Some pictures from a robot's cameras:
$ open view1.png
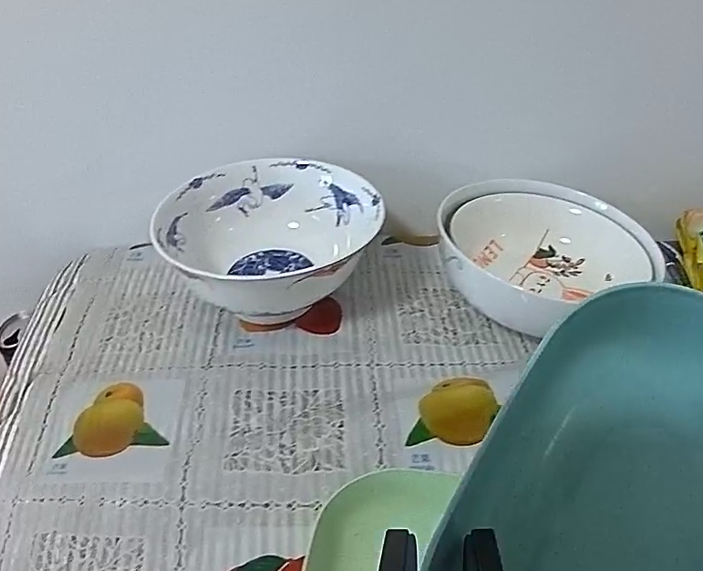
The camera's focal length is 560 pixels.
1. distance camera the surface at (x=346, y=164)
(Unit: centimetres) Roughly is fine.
52
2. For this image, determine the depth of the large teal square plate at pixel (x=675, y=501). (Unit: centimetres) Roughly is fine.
13
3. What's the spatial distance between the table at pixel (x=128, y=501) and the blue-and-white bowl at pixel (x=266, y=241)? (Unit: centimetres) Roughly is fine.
26
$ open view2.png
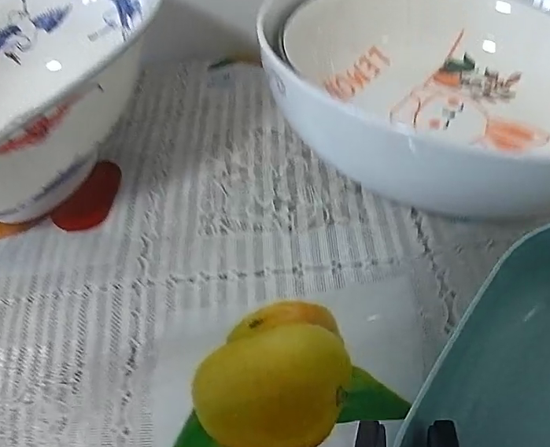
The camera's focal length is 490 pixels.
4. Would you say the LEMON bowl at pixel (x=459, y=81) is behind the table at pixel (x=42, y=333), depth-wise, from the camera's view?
Yes
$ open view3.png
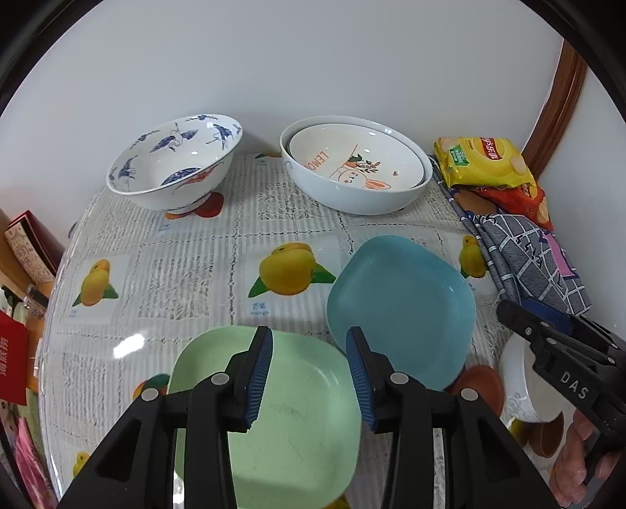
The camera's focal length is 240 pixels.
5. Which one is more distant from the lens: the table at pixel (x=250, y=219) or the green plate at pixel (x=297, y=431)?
table
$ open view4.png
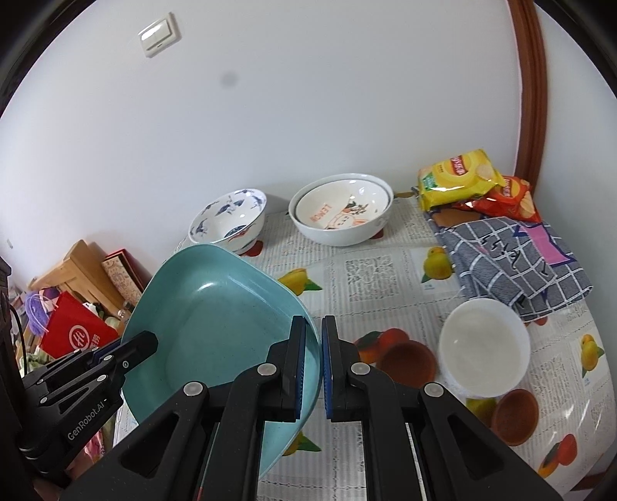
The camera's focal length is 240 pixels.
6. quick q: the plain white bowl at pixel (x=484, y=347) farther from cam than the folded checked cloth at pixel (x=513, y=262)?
No
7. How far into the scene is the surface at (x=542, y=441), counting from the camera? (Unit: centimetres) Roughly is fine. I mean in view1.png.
13
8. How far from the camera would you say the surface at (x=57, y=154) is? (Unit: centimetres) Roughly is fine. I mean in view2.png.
19
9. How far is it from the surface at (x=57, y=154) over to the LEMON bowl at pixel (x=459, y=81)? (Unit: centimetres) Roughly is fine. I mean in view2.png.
22
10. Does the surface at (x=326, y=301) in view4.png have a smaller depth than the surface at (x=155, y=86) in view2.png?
No
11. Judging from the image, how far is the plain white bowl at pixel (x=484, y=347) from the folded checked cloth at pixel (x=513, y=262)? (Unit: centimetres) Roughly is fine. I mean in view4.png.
15
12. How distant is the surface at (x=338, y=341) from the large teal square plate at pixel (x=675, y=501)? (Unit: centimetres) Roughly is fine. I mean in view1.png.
32
